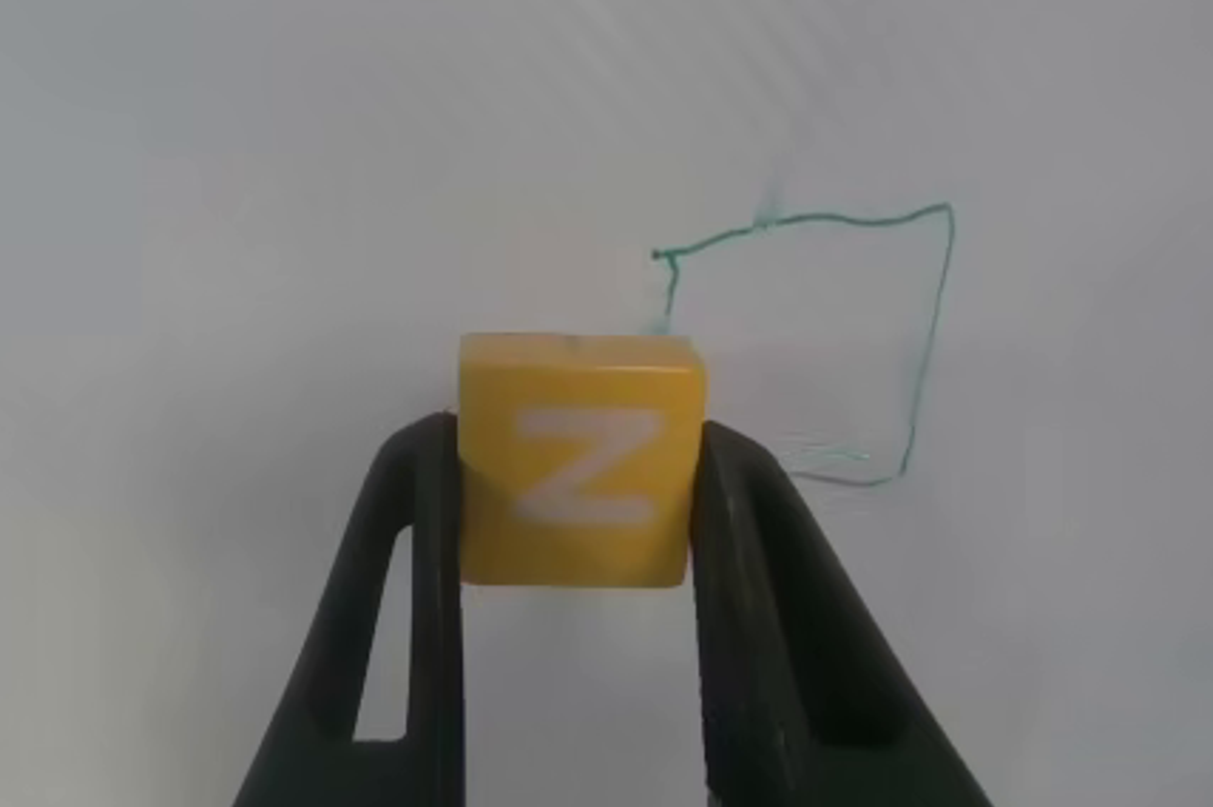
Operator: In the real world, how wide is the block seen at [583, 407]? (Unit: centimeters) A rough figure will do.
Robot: 3 centimeters
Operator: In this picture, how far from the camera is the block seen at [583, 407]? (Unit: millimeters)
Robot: 111 millimeters
